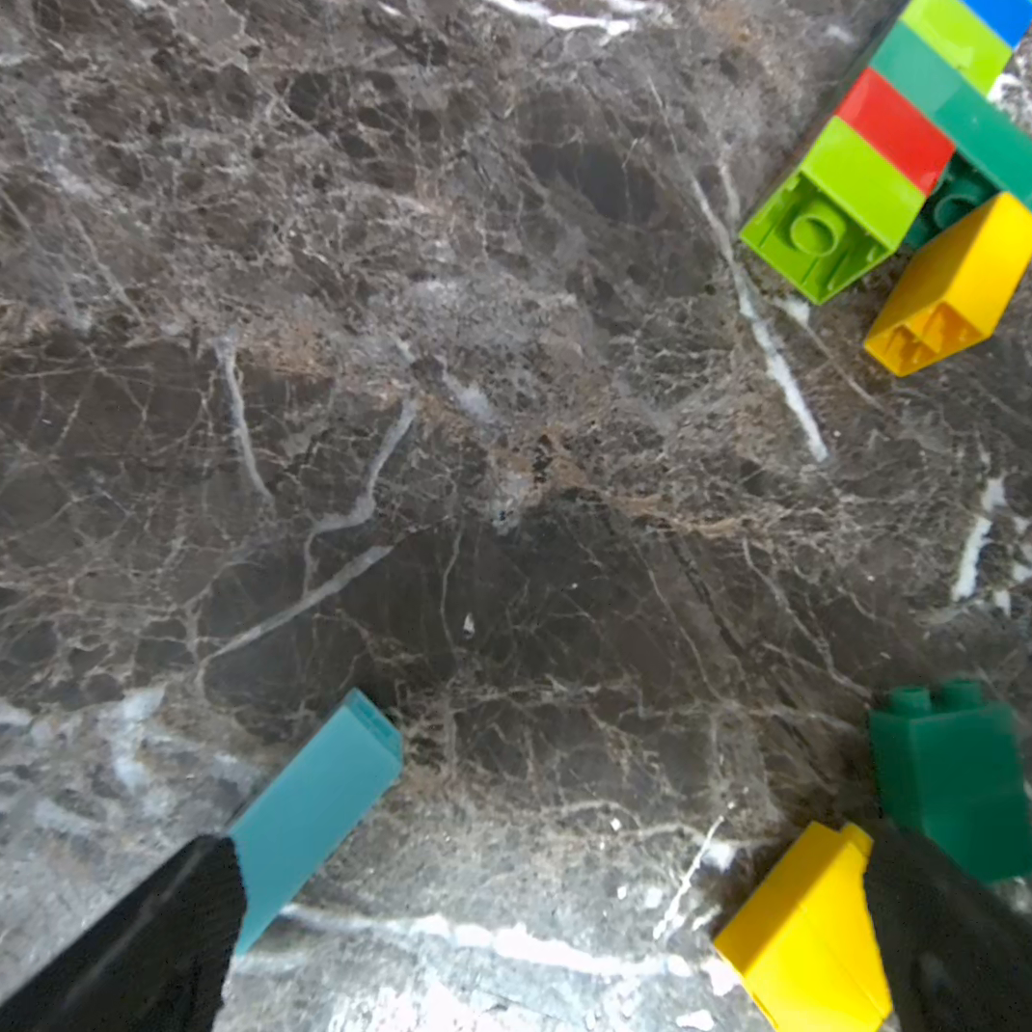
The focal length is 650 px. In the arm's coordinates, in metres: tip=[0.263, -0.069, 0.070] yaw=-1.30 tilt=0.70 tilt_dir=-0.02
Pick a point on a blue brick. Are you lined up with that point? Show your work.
Blue brick: pixel (339, 776)
Where the gripper would land if lowered vertically: (485, 774)
Error right in the image ~ -0.030 m
Error up in the image ~ 0.006 m
Image right, in the arm's axes = (cos(yaw), sin(yaw)) = (cos(-1.30), sin(-1.30)) = (0.267, -0.964)
Image up, in the arm's axes = (-sin(yaw), cos(yaw)) = (0.964, 0.267)
Move = error right * image right + error up * image up = -0.030 * (0.267, -0.964) + 0.006 * (0.964, 0.267) = (-0.002, 0.031) m
Goal = tip + move = (0.263, -0.069) + (-0.002, 0.031) = (0.261, -0.038) m
Length of the move = sqrt((-0.002)**2 + 0.031**2) = 0.031 m
Lined up (within 0.02 m)? 0.031 >= 0.02, so no
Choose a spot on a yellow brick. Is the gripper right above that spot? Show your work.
Yellow brick: pixel (962, 278)
Where the gripper would land if lowered vertically: (485, 774)
Error right in the image ~ 0.114 m
Error up in the image ~ 0.113 m
Image right, in the arm's axes = (cos(yaw), sin(yaw)) = (cos(-1.30), sin(-1.30)) = (0.267, -0.964)
Image up, in the arm's axes = (-sin(yaw), cos(yaw)) = (0.964, 0.267)
Move = error right * image right + error up * image up = 0.114 * (0.267, -0.964) + 0.113 * (0.964, 0.267) = (0.139, -0.080) m
Goal = tip + move = (0.263, -0.069) + (0.139, -0.080) = (0.402, -0.149) m
Length of the move = sqrt(0.139**2 + (-0.080)**2) = 0.160 m
Lined up (within 0.02 m)? 0.160 >= 0.02, so no
